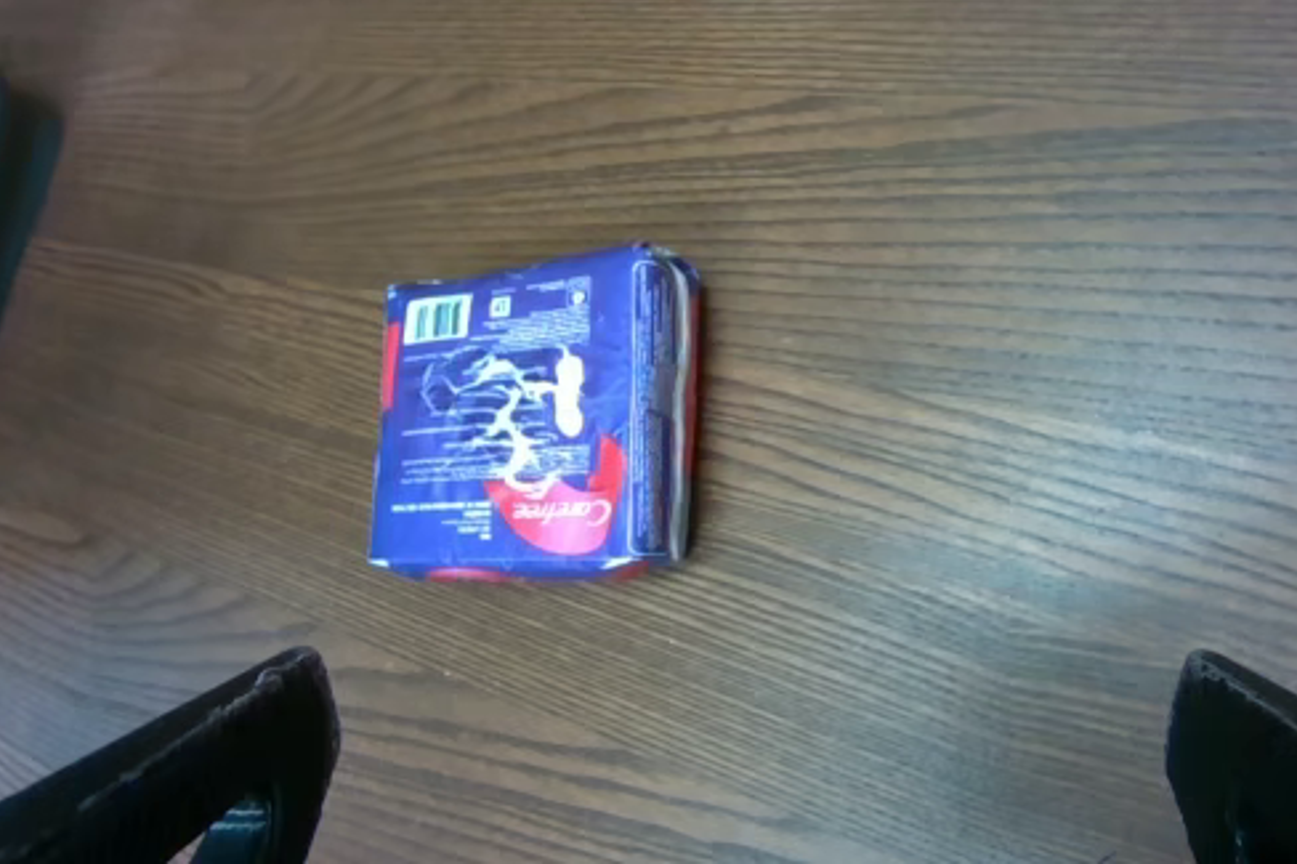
Could you tell me the width of the blue packet at [538, 354]? Report lengths in cm. Reply in plain English.

The real-world width of the blue packet at [538, 354] is close to 12.6 centimetres.

